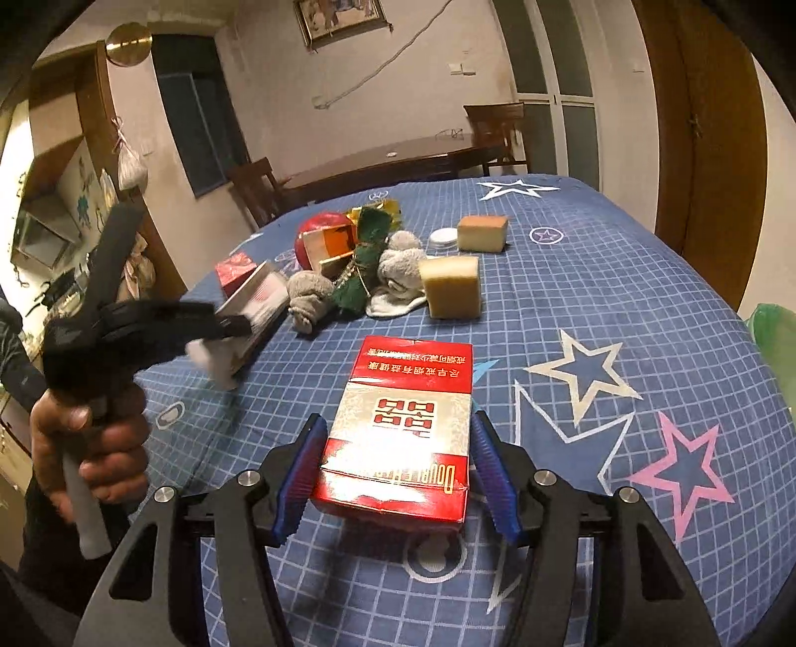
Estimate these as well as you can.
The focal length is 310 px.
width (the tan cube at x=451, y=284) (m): 0.04
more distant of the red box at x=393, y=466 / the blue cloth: blue cloth
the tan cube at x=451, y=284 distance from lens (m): 0.21
